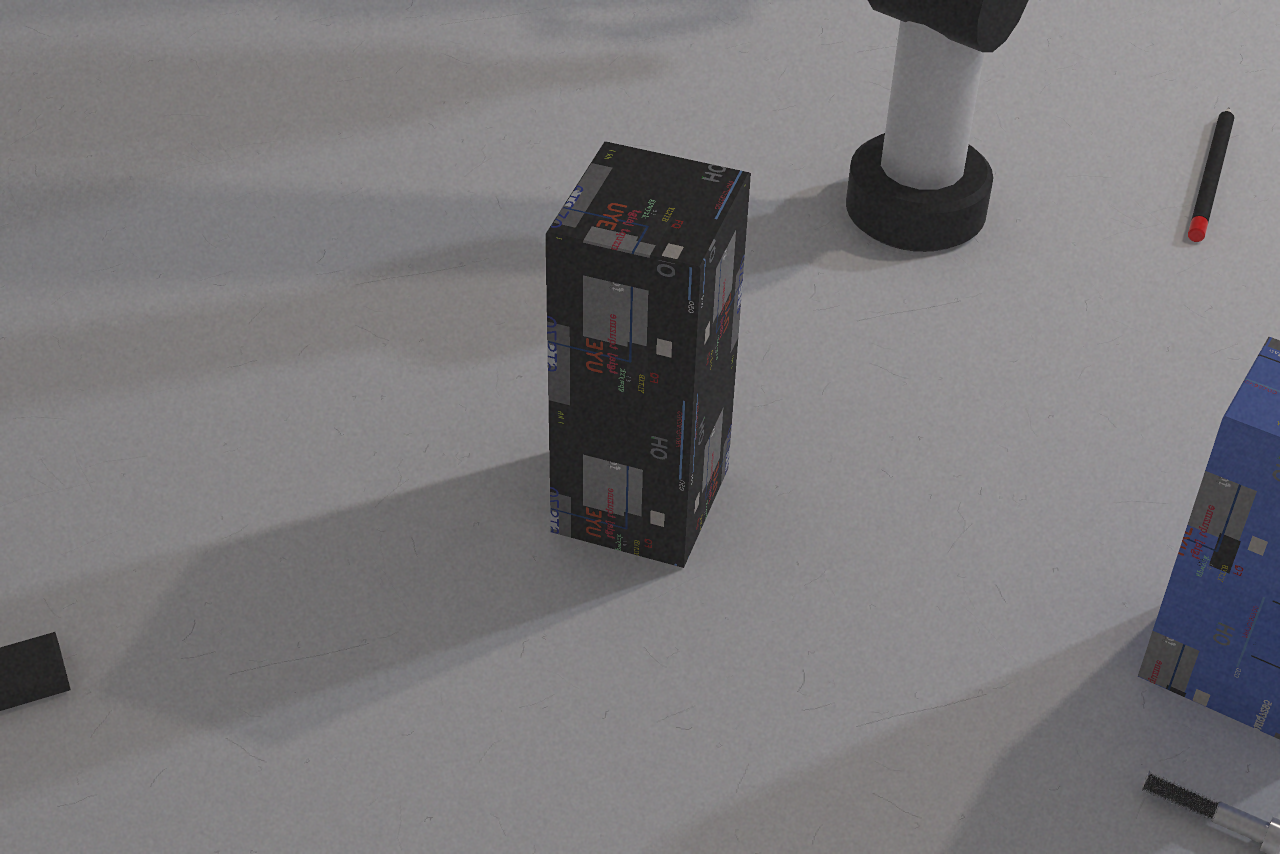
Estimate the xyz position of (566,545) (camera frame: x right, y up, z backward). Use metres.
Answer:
(-0.036, -0.058, -0.895)

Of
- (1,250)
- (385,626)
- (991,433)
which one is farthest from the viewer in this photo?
(1,250)

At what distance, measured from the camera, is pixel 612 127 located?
1.161 m

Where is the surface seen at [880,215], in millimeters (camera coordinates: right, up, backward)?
(141, 124, -1062)

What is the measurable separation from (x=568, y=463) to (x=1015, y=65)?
0.532m

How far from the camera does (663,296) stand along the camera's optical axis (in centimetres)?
77.5

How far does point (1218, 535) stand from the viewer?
76.6 centimetres

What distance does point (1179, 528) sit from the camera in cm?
91.2

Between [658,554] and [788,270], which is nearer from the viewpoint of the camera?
[658,554]

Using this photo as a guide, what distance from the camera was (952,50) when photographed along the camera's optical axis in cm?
99.6

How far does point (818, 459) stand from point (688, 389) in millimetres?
158

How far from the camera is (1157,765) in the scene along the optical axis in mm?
805

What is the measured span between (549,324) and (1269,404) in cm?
30.6

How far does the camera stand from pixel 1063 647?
85.4cm

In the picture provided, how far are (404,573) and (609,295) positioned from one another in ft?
0.617

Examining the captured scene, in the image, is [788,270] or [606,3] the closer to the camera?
[788,270]

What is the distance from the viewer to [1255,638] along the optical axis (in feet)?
2.586
